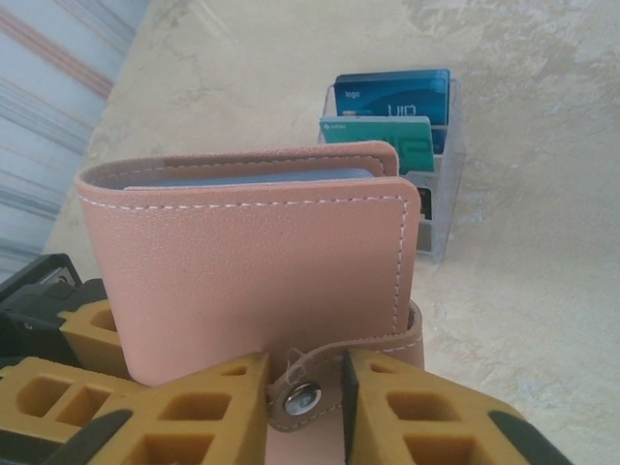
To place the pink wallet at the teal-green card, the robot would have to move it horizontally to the right in the image.
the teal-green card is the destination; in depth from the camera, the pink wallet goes farther
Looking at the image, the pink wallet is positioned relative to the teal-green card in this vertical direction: down.
